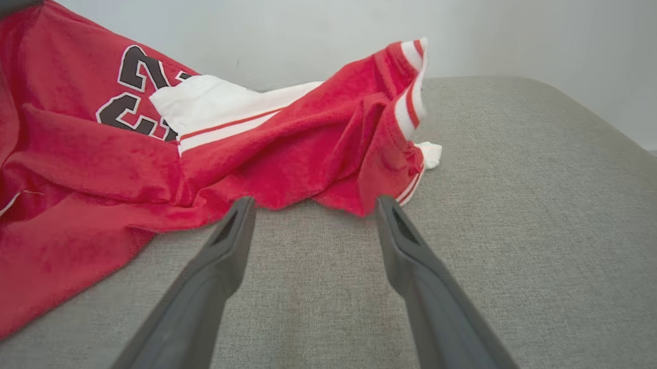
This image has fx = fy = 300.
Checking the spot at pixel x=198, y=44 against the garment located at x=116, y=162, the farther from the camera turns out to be the spot at pixel x=198, y=44.
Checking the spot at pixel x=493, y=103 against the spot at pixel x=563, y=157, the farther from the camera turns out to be the spot at pixel x=493, y=103.
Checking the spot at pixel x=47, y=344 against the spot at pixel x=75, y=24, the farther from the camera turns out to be the spot at pixel x=75, y=24.
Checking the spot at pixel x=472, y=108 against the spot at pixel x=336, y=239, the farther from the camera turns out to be the spot at pixel x=472, y=108.
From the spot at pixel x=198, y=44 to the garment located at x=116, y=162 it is 42.0 centimeters.
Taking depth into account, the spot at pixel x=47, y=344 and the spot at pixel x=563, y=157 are 41.5 centimeters apart.
